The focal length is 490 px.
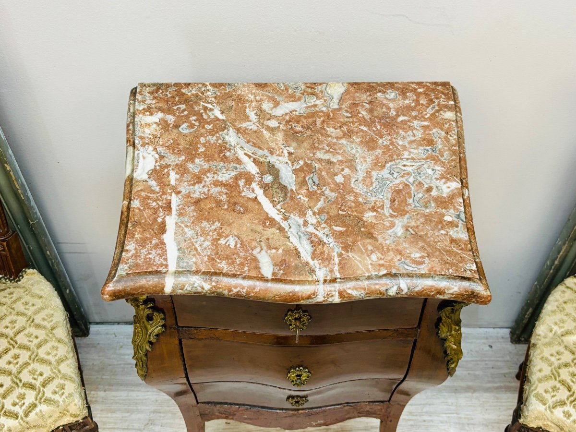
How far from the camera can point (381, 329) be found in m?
0.82

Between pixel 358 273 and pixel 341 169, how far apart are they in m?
0.21

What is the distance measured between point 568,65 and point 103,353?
1466mm

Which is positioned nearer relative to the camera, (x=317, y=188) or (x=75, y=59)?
(x=317, y=188)

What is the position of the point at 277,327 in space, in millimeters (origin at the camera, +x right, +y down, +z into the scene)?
(-17, 181, 797)

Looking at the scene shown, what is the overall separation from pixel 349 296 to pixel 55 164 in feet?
2.91

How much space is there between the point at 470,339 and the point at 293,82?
106 cm

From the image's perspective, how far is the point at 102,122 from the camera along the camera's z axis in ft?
3.75

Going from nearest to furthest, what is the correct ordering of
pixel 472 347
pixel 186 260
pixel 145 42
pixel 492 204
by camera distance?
pixel 186 260, pixel 145 42, pixel 492 204, pixel 472 347

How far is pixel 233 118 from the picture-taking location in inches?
35.0

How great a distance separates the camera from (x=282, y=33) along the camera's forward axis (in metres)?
1.01

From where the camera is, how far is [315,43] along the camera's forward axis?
3.36 feet

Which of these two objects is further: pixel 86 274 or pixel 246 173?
pixel 86 274

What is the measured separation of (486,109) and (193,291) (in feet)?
2.65

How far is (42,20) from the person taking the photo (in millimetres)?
979

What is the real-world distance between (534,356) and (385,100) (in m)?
0.63

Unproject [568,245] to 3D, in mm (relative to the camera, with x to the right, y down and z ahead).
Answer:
(740, 77, 1295)

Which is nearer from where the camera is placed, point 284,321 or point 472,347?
point 284,321

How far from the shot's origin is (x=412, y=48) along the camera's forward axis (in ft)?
3.37

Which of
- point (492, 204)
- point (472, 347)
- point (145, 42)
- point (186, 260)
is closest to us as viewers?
point (186, 260)

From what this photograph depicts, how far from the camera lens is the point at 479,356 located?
1523mm

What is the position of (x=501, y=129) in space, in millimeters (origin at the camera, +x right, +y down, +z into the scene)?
(502, -204, 1153)

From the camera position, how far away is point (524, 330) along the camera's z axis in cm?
152
